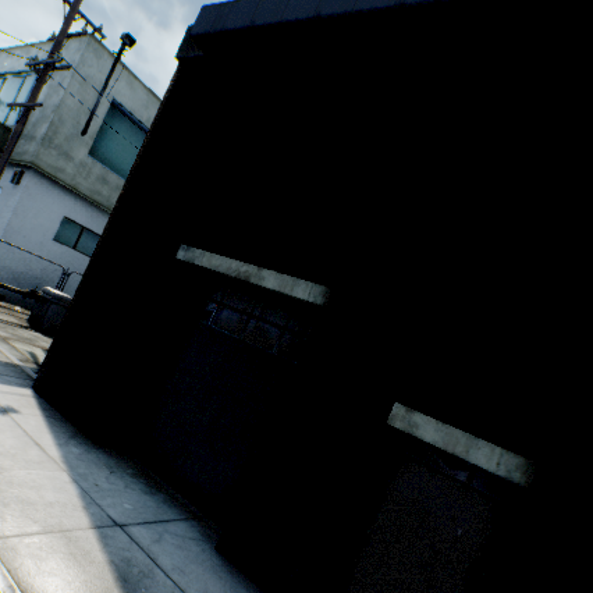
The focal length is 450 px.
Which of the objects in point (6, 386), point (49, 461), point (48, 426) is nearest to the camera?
point (49, 461)

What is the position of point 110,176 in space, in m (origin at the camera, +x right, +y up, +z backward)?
(-7.46, 4.70, -17.84)

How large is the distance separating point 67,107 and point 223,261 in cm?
1361

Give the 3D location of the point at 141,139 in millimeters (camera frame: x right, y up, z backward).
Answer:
(-6500, 6380, -18805)

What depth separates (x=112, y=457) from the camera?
20.0 ft

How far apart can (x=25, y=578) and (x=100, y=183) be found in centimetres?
1692

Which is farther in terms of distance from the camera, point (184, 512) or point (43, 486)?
point (184, 512)

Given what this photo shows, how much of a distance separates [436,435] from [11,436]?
510cm

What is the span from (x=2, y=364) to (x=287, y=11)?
7.79 m

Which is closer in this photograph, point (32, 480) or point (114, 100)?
point (32, 480)

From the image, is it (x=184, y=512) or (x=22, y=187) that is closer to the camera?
(x=184, y=512)

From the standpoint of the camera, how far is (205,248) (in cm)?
651

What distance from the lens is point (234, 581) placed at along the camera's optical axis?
430cm

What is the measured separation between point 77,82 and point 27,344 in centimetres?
1021

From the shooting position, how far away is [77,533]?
3.88m

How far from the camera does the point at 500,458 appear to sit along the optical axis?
380 cm

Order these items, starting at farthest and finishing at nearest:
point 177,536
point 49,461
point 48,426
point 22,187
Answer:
point 22,187 → point 48,426 → point 49,461 → point 177,536

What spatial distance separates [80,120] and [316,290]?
49.8 ft

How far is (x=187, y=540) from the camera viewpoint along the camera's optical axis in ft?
15.4

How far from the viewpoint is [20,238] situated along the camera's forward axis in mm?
15745

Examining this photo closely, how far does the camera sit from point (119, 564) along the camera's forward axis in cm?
371

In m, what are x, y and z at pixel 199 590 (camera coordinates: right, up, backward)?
(-0.91, -2.77, -3.87)

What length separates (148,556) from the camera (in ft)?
13.3
